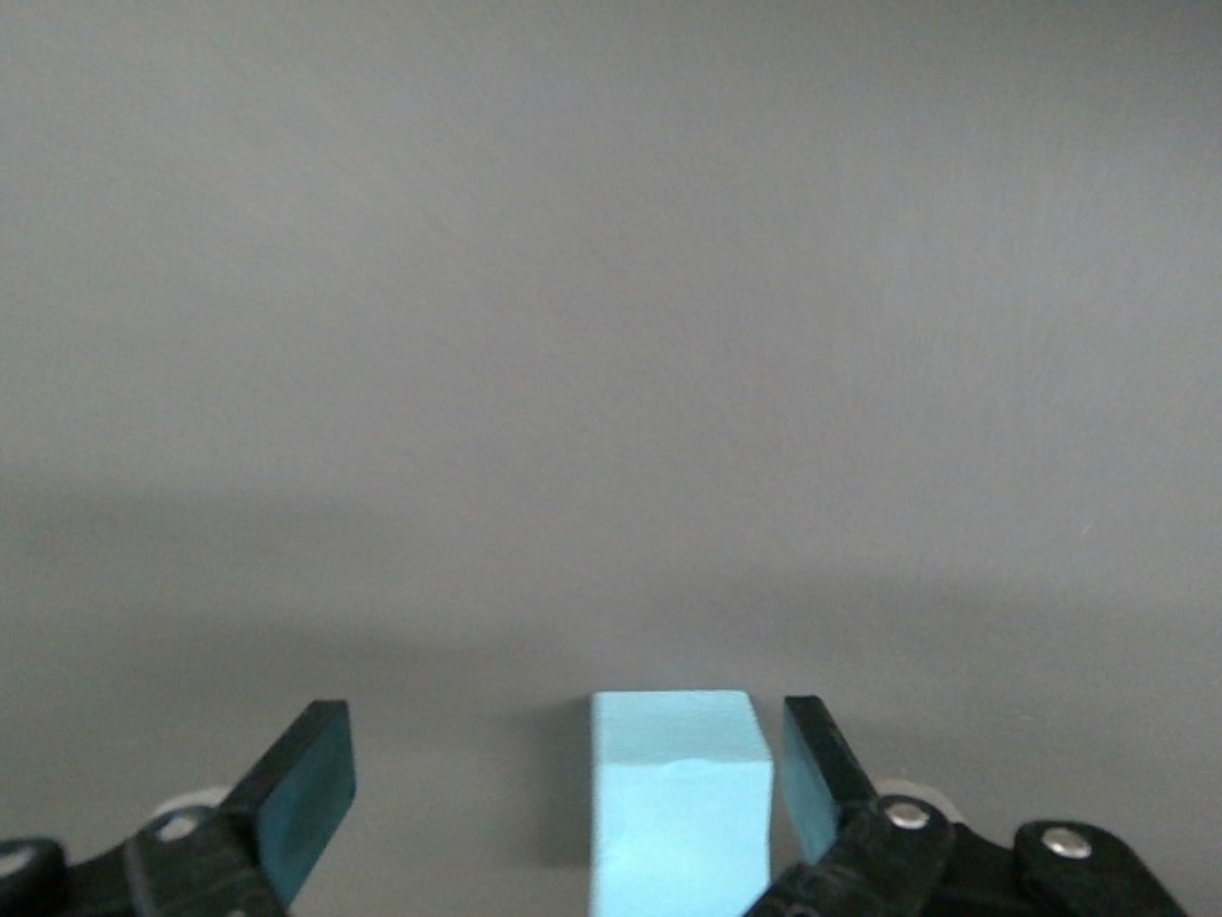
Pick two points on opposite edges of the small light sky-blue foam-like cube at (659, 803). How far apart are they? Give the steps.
Real size ~ 6.2 cm
Endpoints: (592, 803), (770, 803)
Size in pixels = 770 - 592 = 178 px
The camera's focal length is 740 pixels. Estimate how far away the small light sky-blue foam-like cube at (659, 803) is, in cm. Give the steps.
Distance = focal length * real size / size in pixels = 740 * 6.2 / 178 = 25.8 cm
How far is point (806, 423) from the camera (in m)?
0.291
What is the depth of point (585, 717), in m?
0.303
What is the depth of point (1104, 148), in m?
0.281
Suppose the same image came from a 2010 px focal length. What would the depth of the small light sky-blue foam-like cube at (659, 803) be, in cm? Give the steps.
Distance = focal length * real size / size in pixels = 2010 * 6.2 / 178 = 70.0 cm
